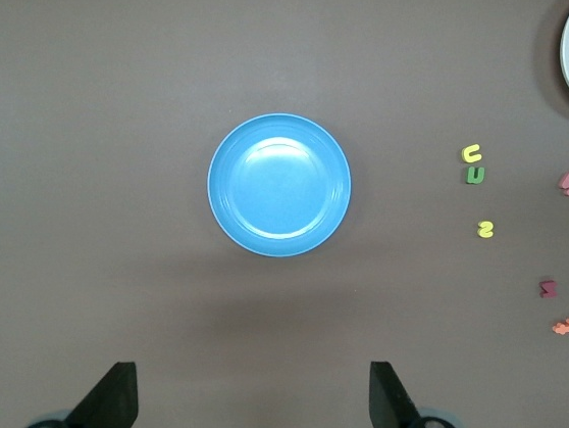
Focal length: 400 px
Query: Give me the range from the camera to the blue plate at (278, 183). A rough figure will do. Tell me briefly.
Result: Around 56 cm.
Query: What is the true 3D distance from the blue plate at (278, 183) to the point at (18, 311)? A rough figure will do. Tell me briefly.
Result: It's about 43 cm.
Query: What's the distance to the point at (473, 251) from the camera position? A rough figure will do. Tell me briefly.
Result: Around 59 cm.
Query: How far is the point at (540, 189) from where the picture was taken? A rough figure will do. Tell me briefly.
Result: The camera is 58 cm from the point at (540, 189).
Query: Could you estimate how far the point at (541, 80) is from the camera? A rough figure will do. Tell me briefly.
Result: I'd estimate 56 cm.
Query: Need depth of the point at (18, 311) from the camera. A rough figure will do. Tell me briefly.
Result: Around 58 cm.
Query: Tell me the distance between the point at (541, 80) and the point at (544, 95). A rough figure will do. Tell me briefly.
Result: They're about 2 cm apart.
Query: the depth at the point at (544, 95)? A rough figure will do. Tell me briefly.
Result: 57 cm.
